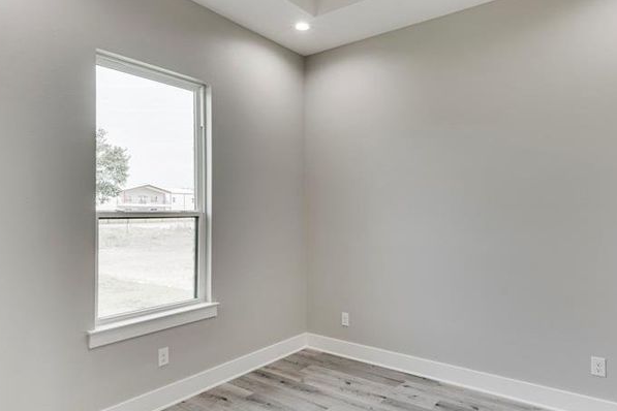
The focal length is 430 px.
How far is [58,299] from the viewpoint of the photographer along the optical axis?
2.51 metres

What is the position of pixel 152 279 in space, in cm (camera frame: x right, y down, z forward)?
(-109, 52, 307)

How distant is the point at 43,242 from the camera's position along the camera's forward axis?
246 cm

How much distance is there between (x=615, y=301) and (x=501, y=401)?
1043 mm

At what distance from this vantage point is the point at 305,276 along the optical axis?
167 inches

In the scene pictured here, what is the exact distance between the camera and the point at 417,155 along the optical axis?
137 inches

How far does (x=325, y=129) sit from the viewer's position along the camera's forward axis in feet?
13.4

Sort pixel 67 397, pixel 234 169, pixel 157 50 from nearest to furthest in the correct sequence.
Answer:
pixel 67 397 → pixel 157 50 → pixel 234 169

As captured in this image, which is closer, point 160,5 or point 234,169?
point 160,5

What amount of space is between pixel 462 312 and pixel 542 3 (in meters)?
2.30

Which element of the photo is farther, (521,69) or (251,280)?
(251,280)

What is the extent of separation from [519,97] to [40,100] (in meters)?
3.03

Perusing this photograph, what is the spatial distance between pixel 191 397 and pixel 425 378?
1811 mm

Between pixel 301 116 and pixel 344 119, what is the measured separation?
0.49 m

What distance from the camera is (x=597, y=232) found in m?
2.64

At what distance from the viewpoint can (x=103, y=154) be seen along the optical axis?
280 cm

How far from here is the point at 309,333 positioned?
13.8 ft

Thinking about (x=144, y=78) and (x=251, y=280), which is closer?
(x=144, y=78)

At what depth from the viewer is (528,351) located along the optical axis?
2.91m

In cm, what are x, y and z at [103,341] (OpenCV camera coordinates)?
(-125, 84, 269)

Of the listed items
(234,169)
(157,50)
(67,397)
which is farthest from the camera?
(234,169)

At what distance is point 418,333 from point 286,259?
137 cm

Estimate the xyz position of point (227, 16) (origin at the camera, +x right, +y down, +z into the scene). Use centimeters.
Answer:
(-64, -152, 346)
